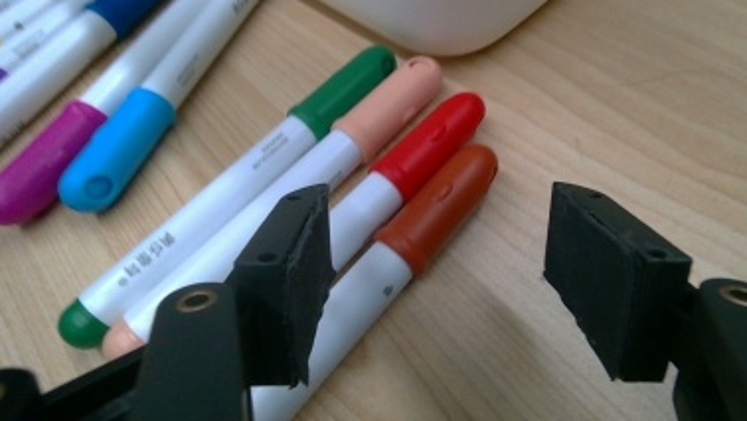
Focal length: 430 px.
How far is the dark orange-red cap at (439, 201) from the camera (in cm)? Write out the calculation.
Physical span ≈ 1.5 cm
Endpoints: (424, 186), (460, 222)
Span in pixels = √((460 − 424)² + (222 − 186)²) = 51 px
Distance from the camera = focal length × physical span ÷ span in pixels = 430 × 1.5 ÷ 51 = 12.6 cm
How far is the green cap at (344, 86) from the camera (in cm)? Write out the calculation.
Physical span ≈ 1.3 cm
Endpoints: (333, 75), (357, 101)
Span in pixels = √((357 − 333)² + (101 − 75)²) = 35 px
Distance from the camera = focal length × physical span ÷ span in pixels = 430 × 1.3 ÷ 35 = 16.0 cm
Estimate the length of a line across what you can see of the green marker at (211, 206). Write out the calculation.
Physical span ≈ 13.3 cm
Endpoints: (65, 341), (384, 47)
Span in pixels = √((384 − 65)² + (341 − 47)²) = 434 px
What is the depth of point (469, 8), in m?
0.149
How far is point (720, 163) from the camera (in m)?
0.145
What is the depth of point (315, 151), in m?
0.137
